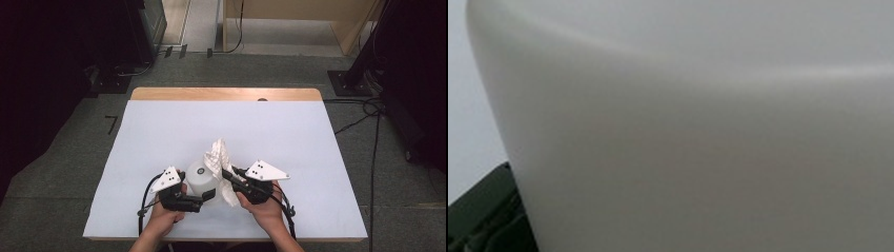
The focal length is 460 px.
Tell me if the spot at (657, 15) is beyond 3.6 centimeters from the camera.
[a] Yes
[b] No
[a]

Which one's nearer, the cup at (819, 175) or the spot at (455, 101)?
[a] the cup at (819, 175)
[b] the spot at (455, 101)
[a]

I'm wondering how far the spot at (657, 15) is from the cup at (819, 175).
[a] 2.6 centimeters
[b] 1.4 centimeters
[a]

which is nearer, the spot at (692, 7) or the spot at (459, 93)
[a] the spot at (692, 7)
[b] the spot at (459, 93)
[a]

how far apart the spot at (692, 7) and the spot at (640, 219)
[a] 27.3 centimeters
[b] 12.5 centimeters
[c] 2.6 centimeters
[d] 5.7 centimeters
[c]

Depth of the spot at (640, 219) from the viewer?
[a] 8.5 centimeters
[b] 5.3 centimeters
[b]

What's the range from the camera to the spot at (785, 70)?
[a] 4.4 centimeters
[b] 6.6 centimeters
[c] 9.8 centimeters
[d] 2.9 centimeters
[a]

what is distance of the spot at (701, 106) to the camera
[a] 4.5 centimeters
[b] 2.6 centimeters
[a]

